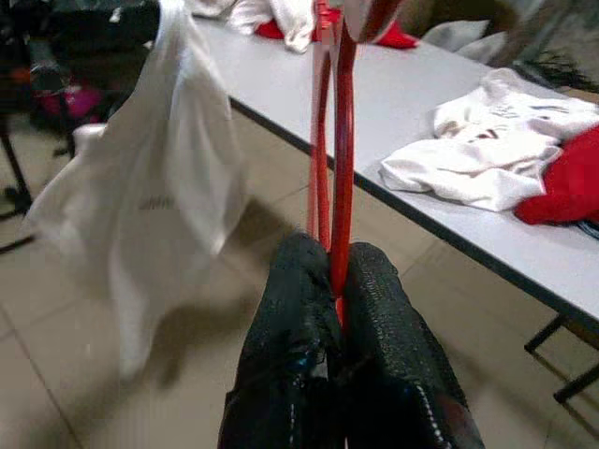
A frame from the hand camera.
Relative to the camera, point (534, 143) sits at a depth of 44 cm.
The real-world distance between point (508, 260) and point (534, 143) is approximately 19 cm.
Point (146, 397) has a depth from the camera of 87 cm.
The estimated depth of point (374, 151) from the camera is 45 cm.
Of point (335, 288) and point (508, 260), the more distant from the viewpoint is point (508, 260).
Measured from the camera, point (400, 194) is 39 cm away.
